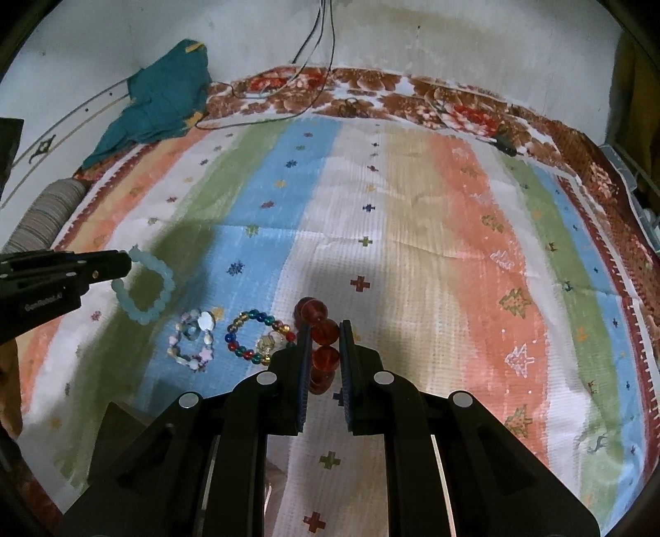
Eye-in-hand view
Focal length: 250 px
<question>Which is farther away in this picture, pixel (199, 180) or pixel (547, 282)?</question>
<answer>Pixel (199, 180)</answer>
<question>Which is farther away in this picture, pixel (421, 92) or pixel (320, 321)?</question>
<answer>Pixel (421, 92)</answer>
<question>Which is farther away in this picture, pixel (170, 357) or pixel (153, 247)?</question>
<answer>Pixel (153, 247)</answer>
